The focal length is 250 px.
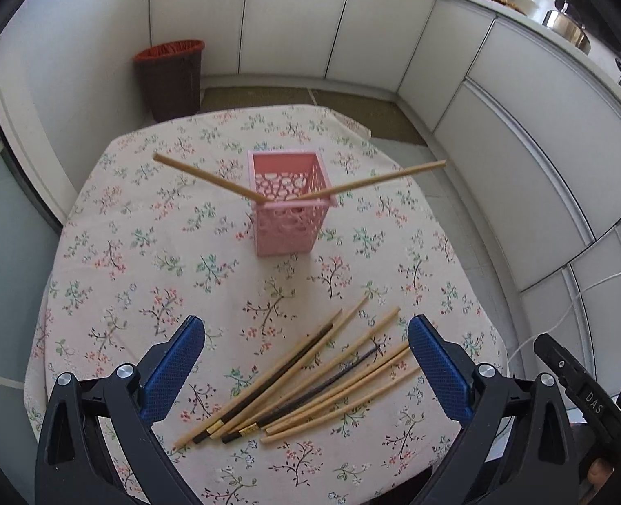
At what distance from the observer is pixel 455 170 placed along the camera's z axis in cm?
85.3

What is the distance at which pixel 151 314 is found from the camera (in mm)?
232

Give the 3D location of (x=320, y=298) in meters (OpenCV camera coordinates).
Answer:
(0.011, 0.052, 0.283)

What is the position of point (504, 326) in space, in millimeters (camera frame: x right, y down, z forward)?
(631, 243, 614)

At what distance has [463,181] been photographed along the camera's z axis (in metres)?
0.815

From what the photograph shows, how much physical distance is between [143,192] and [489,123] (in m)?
0.970

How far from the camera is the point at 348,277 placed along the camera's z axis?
30.3 cm

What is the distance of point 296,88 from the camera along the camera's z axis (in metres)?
1.030

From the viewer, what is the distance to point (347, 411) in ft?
0.737

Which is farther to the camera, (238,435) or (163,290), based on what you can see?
(163,290)

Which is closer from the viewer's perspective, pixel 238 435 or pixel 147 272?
pixel 238 435

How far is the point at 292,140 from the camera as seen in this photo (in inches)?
15.90

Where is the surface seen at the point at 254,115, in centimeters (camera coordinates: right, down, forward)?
(-10.3, -25.5, 41.1)

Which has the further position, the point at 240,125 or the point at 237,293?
the point at 240,125

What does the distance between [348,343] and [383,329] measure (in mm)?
47

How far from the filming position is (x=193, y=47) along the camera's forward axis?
550 mm

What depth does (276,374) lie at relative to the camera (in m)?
0.230

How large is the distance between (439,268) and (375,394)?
0.667 feet

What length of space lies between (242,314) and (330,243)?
14.1 centimetres

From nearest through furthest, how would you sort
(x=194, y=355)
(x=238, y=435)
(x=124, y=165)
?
(x=194, y=355), (x=238, y=435), (x=124, y=165)

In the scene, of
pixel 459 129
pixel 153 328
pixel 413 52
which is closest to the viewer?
pixel 153 328

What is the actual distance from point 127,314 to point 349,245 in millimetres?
289

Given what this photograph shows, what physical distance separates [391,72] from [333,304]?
123.3 centimetres
